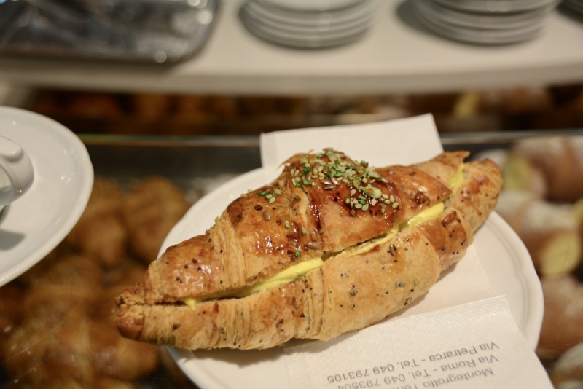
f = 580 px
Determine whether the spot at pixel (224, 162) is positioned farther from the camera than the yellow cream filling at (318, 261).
yes

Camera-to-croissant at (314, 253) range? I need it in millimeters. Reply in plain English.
The distance from the camera to the croissant at (314, 253) is 227 mm.

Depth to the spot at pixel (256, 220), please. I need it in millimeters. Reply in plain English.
The camera's distance to the spot at pixel (256, 220) comes out to 226 mm.

